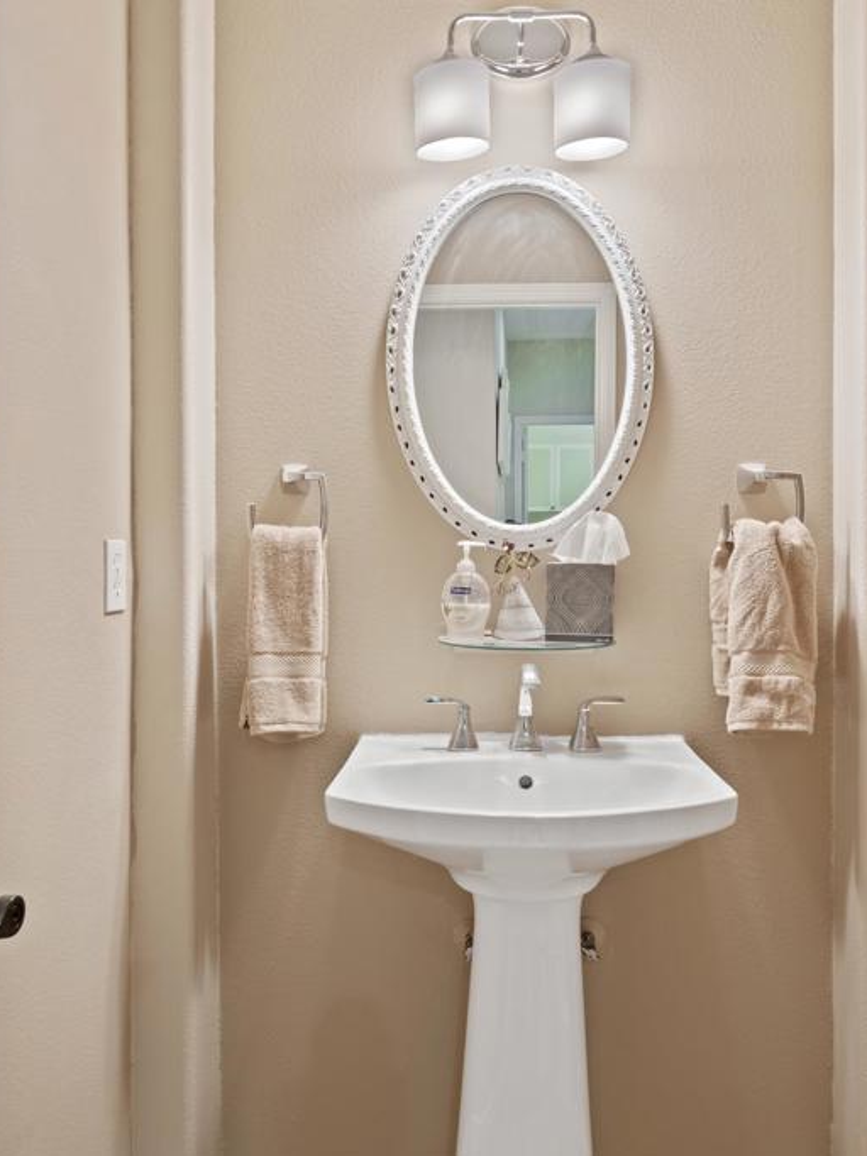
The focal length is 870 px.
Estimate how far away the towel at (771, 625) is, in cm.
149.2
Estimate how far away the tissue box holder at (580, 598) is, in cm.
150.3
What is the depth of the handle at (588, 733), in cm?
147.0
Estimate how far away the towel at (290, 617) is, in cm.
152.8
